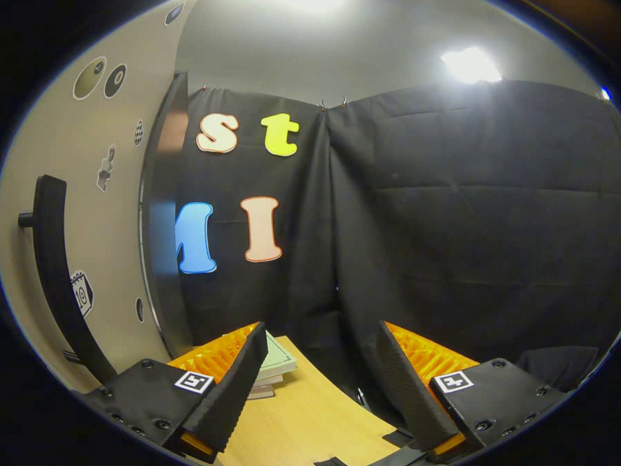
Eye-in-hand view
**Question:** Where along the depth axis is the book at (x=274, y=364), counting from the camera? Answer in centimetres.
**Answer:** 49.8

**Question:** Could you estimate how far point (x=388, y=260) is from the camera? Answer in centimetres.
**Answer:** 77.4

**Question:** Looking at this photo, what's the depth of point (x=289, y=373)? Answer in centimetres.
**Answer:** 55.4

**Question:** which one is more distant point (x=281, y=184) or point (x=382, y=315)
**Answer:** point (x=281, y=184)

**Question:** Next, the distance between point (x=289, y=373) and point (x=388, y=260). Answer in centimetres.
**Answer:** 57.0

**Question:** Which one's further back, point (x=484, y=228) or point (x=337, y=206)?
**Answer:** point (x=337, y=206)

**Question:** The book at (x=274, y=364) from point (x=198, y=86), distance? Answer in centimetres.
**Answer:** 135.3

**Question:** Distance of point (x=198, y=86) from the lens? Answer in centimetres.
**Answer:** 75.9

